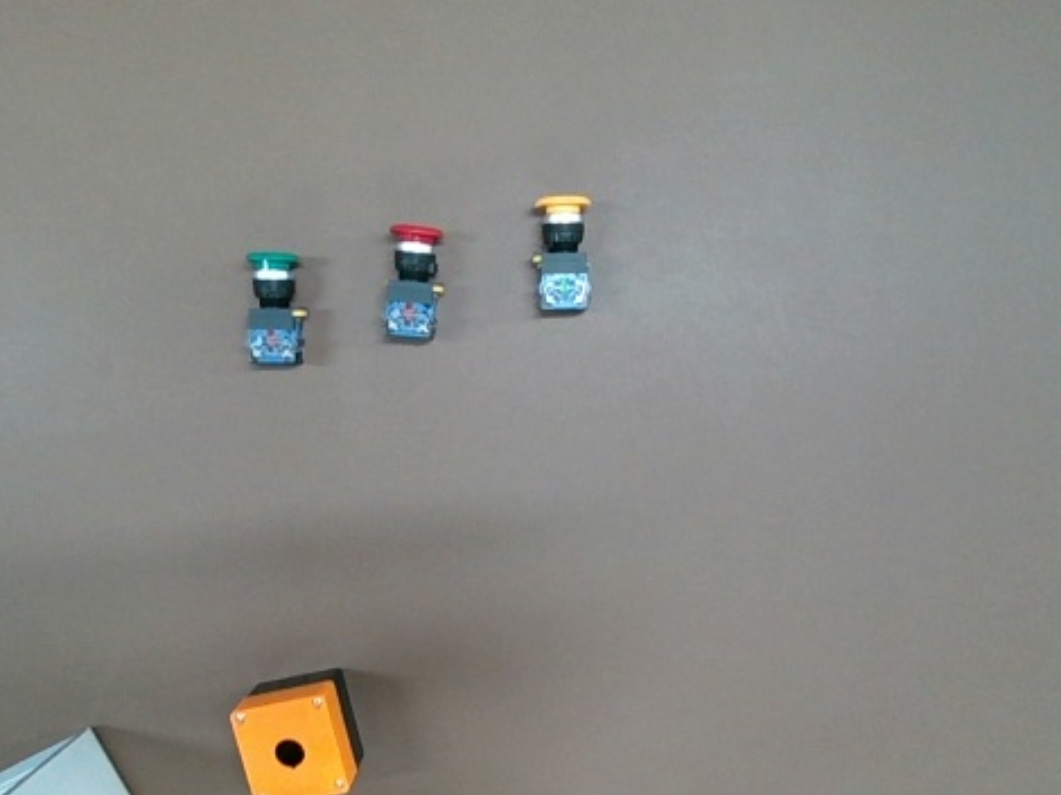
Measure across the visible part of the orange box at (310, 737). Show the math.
Physical size ≈ 8.6 cm
Edges: (239, 755), (355, 726)
Size in pixels = √((355 - 239)² + (755 - 726)²) = 120 px
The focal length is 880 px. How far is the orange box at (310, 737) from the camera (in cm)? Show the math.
Depth = focal length × physical size / size in pixels = 880 × 8.6 / 120 = 63.1 cm
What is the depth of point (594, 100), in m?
0.61
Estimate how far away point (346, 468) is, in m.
0.67
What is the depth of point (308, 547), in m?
0.68
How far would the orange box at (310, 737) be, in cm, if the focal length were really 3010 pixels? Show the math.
Depth = focal length × physical size / size in pixels = 3010 × 8.6 / 120 = 215.7 cm
